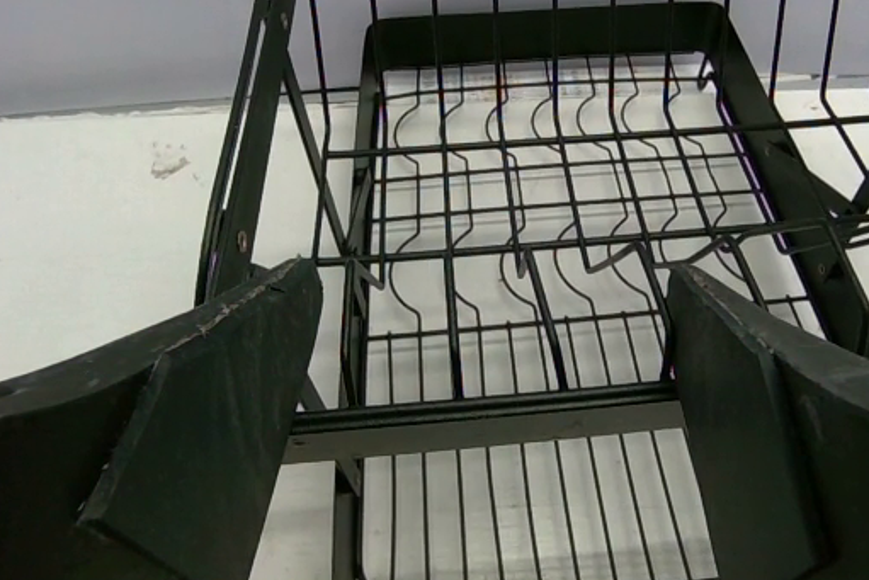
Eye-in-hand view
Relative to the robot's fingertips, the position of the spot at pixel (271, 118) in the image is higher.
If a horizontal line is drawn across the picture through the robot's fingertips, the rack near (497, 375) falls below it.
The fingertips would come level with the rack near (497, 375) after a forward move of 3.5in.
